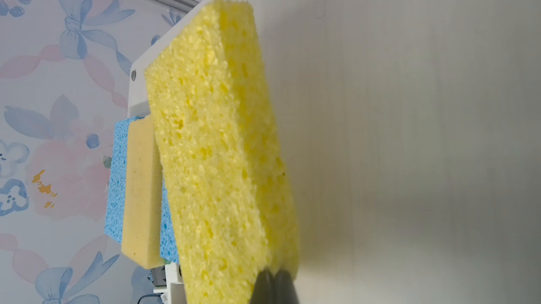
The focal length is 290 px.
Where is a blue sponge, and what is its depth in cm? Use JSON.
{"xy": [114, 216], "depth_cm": 31.1}
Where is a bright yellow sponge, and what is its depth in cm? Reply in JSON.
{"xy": [208, 97], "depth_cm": 10.1}
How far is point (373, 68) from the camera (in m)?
0.116
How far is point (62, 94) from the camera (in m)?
0.614
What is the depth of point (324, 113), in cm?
13.2
